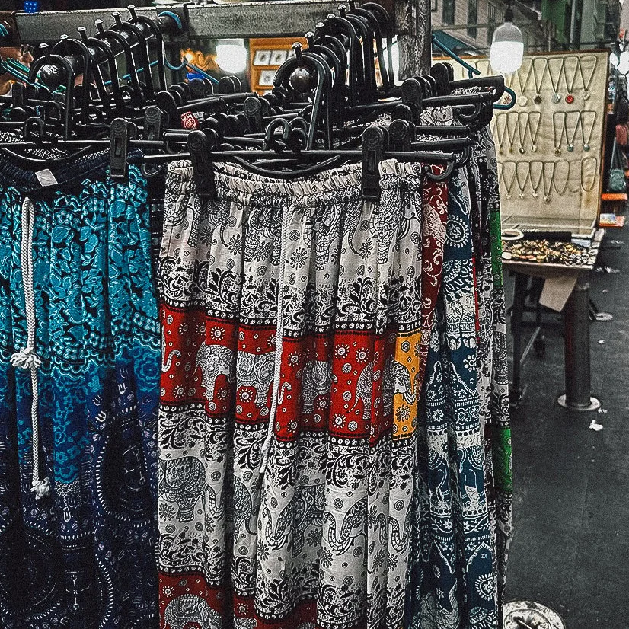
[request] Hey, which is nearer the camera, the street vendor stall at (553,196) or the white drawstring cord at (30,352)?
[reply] the white drawstring cord
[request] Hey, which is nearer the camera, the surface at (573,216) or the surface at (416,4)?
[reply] the surface at (416,4)
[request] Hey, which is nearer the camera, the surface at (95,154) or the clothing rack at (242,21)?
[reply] the surface at (95,154)
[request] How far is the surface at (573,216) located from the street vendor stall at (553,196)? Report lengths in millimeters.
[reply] 123 mm
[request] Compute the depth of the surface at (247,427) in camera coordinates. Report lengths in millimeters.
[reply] 962 mm
